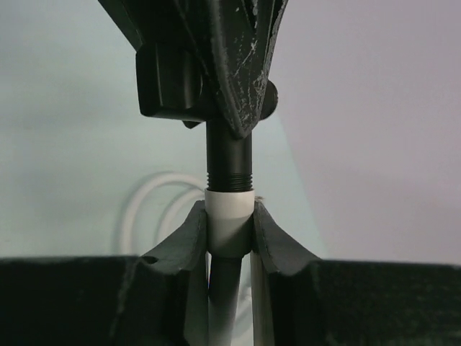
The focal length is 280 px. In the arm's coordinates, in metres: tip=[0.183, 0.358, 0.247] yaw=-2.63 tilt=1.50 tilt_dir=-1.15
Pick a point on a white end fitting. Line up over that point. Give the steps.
White end fitting: pixel (229, 209)
Going straight down, the gripper lands at: (64, 274)
Gap right in the picture ≈ -0.020 m, ignoring height (the point only appears right of the landing spot because of the viewpoint)
Gap up in the picture ≈ -0.014 m, ignoring height (the point only appears above the landing spot because of the viewpoint)
Picture right, in the arm's axes = (cos(yaw), sin(yaw)) = (cos(-2.63), sin(-2.63)) = (-0.872, -0.490)
Picture up, in the arm's axes = (-sin(yaw), cos(yaw)) = (0.490, -0.872)
Move = gap right · picture right + gap up · picture up = -0.020 · (-0.872, -0.490) + (-0.014) · (0.490, -0.872) = (0.011, 0.022) m
Target = tip + move = (0.183, 0.358) + (0.011, 0.022) = (0.194, 0.380) m
Distance to move = √(0.011² + 0.022²) = 0.025 m
Lined up before the move (within 0.02 m)? 0.025 ≥ 0.02, so no
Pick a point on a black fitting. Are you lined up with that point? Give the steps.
Black fitting: pixel (229, 160)
Going straight down, the gripper lands at: (64, 274)
Gap right in the picture ≈ -0.029 m, ignoring height (the point only appears right of the landing spot because of the viewpoint)
Gap up in the picture ≈ 0.003 m
Picture right, in the arm's axes = (cos(yaw), sin(yaw)) = (cos(-2.63), sin(-2.63)) = (-0.872, -0.490)
Picture up, in the arm's axes = (-sin(yaw), cos(yaw)) = (0.490, -0.872)
Move = gap right · picture right + gap up · picture up = -0.029 · (-0.872, -0.490) + 0.003 · (0.490, -0.872) = (0.027, 0.012) m
Target = tip + move = (0.183, 0.358) + (0.027, 0.012) = (0.210, 0.370) m
Distance to move = √(0.027² + 0.012²) = 0.030 m
Lined up (within 0.02 m)? 0.030 ≥ 0.02, so no
